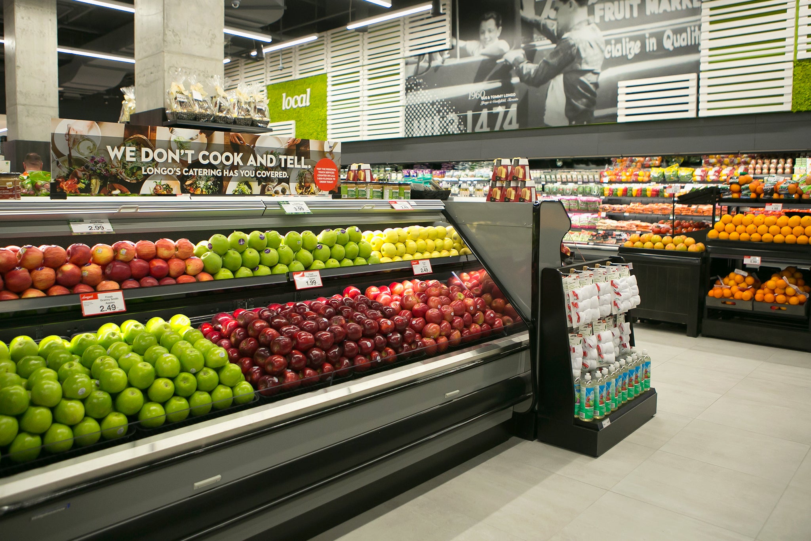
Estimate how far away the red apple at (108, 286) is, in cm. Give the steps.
Opposite edges: (95, 287), (119, 285)
Real span ≈ 9.7 cm
Span in pixels = sqrt((119 - 95)^2 + (287 - 285)^2) = 24 px
Focal length ≈ 560 px
Distance = focal length * real span / span in pixels = 560 * 9.7 / 24 = 226.3 cm
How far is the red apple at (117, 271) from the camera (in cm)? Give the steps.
Opposite edges: (103, 271), (131, 271)
Real span ≈ 11.2 cm
Span in pixels = 131 - 103 = 28 px
Distance = focal length * real span / span in pixels = 560 * 11.2 / 28 = 224.0 cm
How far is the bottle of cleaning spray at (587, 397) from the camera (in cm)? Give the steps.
Opposite edges: (588, 373), (586, 421)
Real span ≈ 28.2 cm
Span in pixels = sqrt((588 - 586)^2 + (421 - 373)^2) = 48 px
Distance = focal length * real span / span in pixels = 560 * 28.2 / 48 = 329.0 cm
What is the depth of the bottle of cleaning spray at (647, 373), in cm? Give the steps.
Opposite edges: (646, 351), (646, 390)
Real span ≈ 27.5 cm
Span in pixels = 390 - 351 = 39 px
Distance = focal length * real span / span in pixels = 560 * 27.5 / 39 = 394.9 cm
